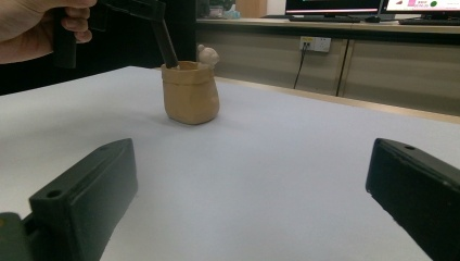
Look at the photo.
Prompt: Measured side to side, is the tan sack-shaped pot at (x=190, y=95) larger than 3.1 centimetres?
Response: Yes

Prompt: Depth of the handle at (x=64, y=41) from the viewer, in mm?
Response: 288 millimetres from the camera.

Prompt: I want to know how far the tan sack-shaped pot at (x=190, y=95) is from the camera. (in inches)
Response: Somewhere near 12.7 inches.

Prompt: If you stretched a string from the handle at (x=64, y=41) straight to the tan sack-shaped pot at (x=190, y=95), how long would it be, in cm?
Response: approx 16.5 centimetres

